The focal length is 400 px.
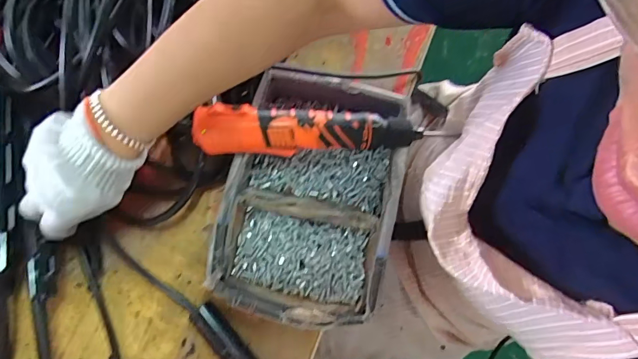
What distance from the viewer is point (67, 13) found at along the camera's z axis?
1.192 feet

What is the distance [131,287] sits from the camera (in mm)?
449

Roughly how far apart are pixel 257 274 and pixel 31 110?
300 mm

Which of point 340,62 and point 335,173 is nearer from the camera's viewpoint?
point 335,173

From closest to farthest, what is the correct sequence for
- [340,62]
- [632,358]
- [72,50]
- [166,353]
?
[632,358], [72,50], [166,353], [340,62]

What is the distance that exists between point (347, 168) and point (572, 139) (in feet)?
0.86

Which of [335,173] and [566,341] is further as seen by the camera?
[335,173]

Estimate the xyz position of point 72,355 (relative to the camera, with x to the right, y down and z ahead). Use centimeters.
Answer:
(-25.9, 18.5, 42.5)

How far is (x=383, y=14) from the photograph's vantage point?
0.995 ft

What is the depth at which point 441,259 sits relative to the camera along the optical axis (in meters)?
0.31

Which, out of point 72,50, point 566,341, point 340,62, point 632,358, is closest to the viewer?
point 632,358

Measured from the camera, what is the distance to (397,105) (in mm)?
456

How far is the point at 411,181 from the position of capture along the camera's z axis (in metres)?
0.52

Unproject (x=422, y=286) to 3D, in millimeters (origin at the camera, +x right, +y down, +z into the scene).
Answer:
(136, 140, 531)

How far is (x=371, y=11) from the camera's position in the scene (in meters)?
0.30

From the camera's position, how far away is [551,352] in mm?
287

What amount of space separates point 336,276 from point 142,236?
22.1cm

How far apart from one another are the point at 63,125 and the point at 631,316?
0.42 metres

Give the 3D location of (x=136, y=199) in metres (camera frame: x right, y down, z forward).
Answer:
(-0.205, 0.023, 0.452)

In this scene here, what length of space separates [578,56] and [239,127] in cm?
28.4

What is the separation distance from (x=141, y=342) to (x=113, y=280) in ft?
0.24

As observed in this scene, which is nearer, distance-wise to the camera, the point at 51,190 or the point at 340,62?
the point at 51,190

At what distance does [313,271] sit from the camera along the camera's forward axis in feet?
1.43
